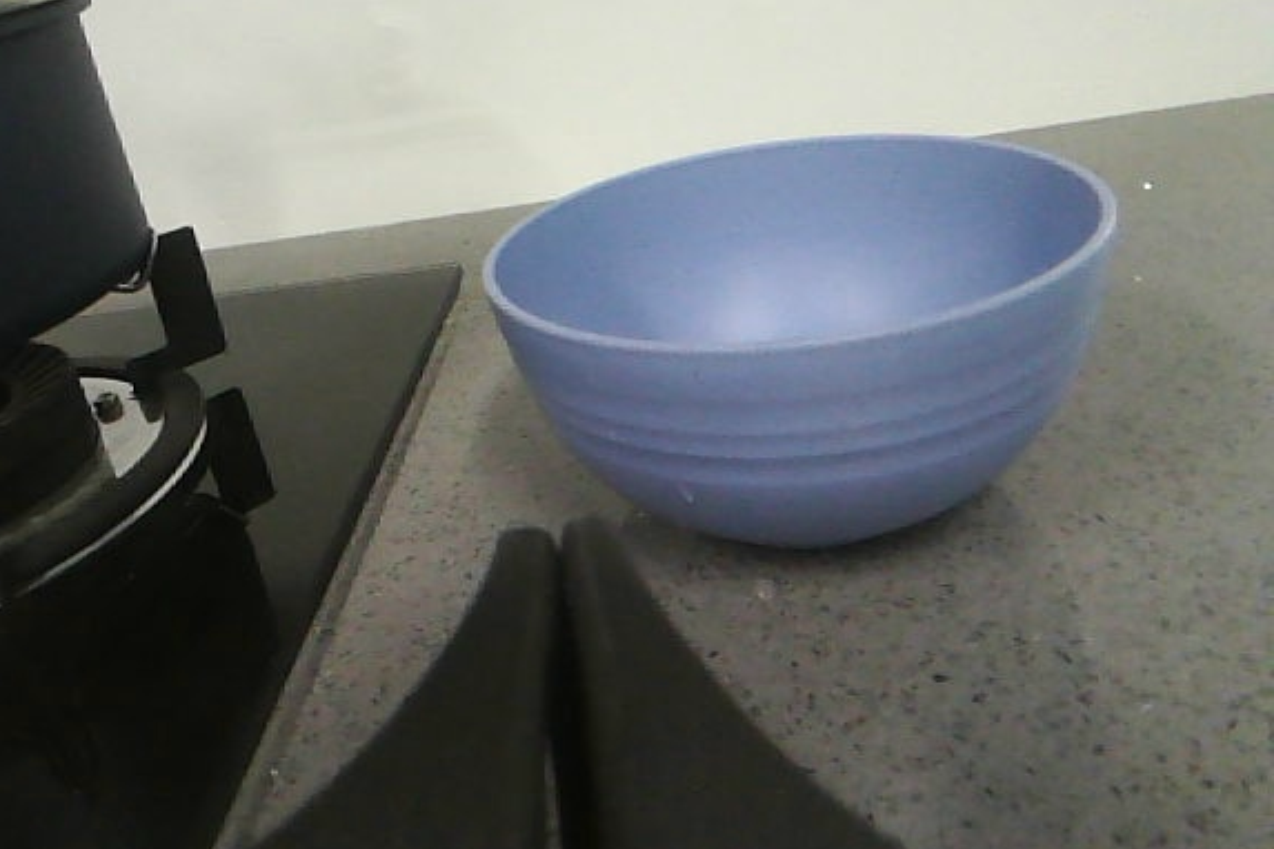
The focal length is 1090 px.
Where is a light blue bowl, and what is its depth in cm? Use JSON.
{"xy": [832, 403], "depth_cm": 20.7}
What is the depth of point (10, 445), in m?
0.323
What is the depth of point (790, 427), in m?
0.212
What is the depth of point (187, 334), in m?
0.403
